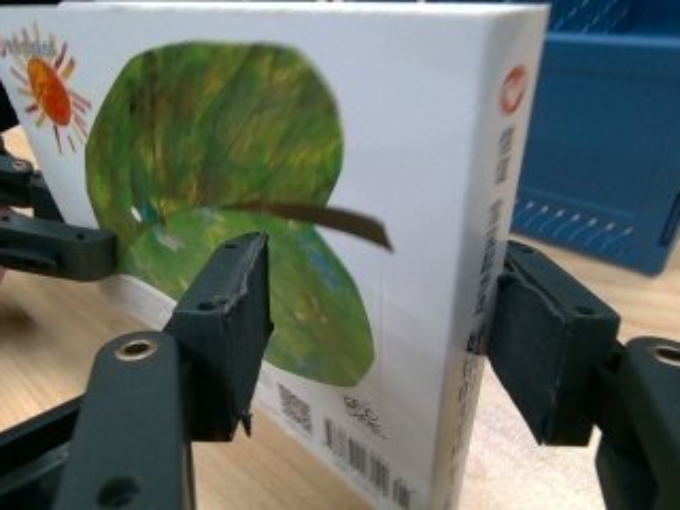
which is deeper the spot at [583, 302] or the spot at [521, 430]
Answer: The spot at [521, 430]
Depth estimate for the spot at [262, 71], please.
Answer: ~8.1 cm
Let me know the depth of the spot at [222, 290].
Answer: ~7.5 cm
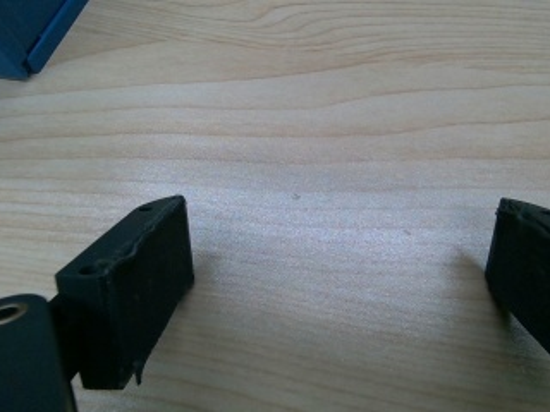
which is deeper the spot at [7, 88] or the spot at [102, 229]
Answer: The spot at [7, 88]
Depth estimate for the spot at [299, 381], please.
Answer: ~8.9 cm
Let me know the depth of the spot at [11, 206].
Answer: ~11.8 cm
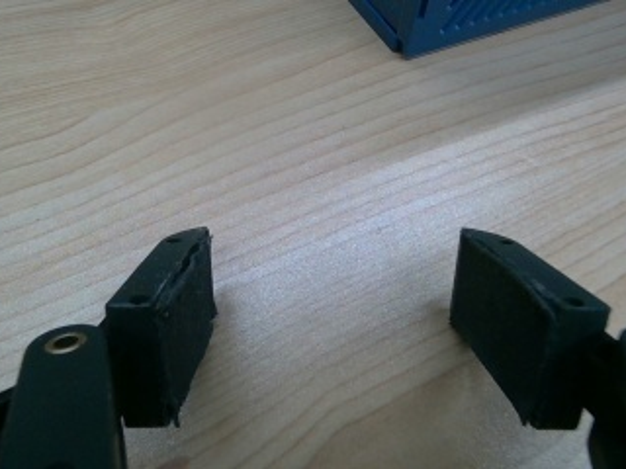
Depth estimate for the spot at [30, 157], please.
Answer: ~12.7 cm
Let me know the depth of the spot at [304, 221].
Answer: ~12.0 cm
